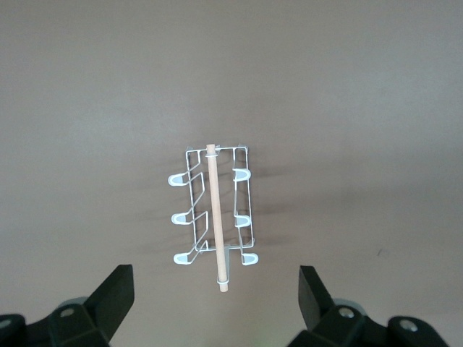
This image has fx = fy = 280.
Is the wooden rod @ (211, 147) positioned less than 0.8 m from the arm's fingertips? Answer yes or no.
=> Yes.
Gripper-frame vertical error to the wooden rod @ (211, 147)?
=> Up 0.083 m.
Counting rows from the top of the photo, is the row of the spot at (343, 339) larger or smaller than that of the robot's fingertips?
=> Larger.
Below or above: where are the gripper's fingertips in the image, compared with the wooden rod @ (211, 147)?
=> Below.
